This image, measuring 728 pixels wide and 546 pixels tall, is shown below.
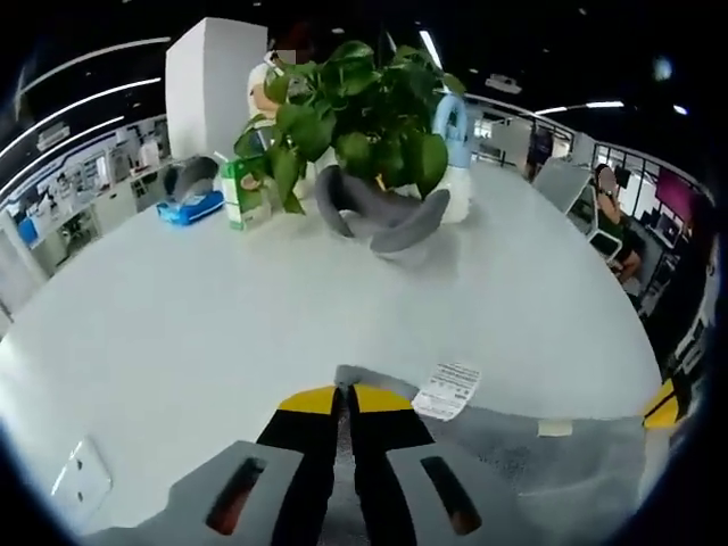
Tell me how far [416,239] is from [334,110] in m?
0.18

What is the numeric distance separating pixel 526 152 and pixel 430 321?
20.772 feet

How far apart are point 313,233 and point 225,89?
3.04 meters

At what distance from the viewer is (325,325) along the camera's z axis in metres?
0.20

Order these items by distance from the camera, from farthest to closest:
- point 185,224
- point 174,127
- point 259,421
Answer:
point 174,127 > point 185,224 > point 259,421

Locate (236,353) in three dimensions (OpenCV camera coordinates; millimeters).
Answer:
(-94, 60, 167)

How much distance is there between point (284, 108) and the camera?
0.26 m

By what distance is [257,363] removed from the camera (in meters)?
0.16

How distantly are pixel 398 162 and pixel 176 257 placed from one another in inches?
12.96

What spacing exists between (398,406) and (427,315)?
0.442 ft

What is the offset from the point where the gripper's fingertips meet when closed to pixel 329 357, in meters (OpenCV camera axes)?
(-0.016, 0.010, 0.047)

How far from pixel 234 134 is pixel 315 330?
3124 mm

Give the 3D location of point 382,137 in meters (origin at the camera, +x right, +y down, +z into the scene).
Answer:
(0.035, -0.174, 0.264)

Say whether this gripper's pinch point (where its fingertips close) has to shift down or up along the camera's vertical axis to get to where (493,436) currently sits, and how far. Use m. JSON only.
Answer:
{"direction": "down", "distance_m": 0.050}

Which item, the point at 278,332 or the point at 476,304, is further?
the point at 476,304

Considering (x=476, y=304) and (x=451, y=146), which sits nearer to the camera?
(x=476, y=304)

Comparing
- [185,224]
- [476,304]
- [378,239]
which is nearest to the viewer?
[476,304]

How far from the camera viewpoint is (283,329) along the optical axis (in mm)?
191

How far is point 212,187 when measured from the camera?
1.298ft

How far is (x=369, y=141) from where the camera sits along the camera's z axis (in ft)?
0.83

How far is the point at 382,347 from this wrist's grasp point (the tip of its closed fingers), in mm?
61

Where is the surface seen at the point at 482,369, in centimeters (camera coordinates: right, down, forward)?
(10.0, 7.2, 16.0)

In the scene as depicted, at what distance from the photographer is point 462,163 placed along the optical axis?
0.30 metres

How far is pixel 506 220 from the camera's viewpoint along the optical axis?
0.42 m

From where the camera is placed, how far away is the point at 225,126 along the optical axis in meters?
2.16

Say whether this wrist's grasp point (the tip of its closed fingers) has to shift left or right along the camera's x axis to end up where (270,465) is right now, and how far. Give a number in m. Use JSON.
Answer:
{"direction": "left", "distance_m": 0.021}

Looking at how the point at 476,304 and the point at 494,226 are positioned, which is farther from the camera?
the point at 494,226
